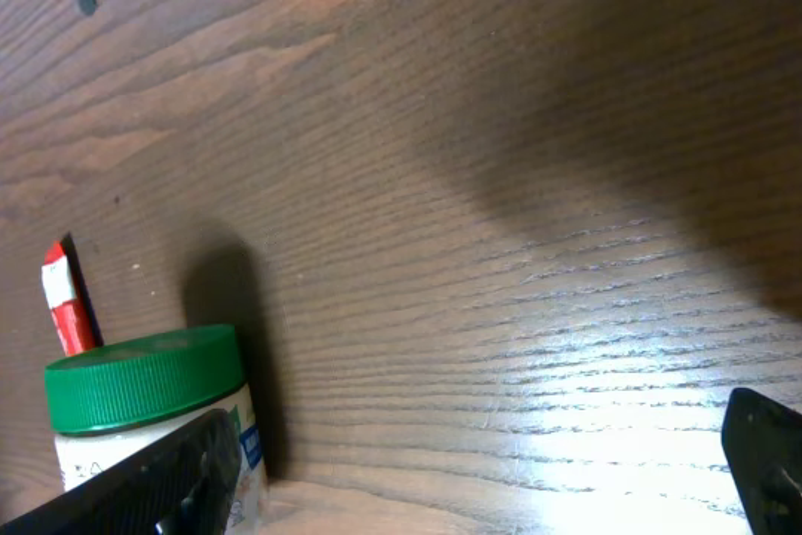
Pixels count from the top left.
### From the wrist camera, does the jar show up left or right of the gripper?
left

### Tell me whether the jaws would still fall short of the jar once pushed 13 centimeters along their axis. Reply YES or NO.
NO

